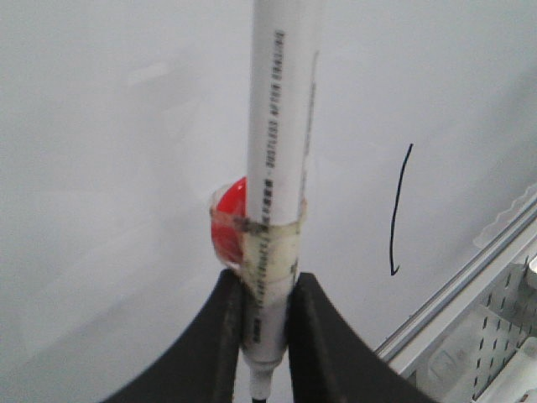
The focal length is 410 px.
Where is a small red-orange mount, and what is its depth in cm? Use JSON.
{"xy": [226, 237], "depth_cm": 10.6}
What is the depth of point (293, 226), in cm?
10.1
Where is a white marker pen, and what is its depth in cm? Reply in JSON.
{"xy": [286, 24], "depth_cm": 8.0}
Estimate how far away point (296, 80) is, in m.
0.085
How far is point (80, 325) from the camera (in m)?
0.160
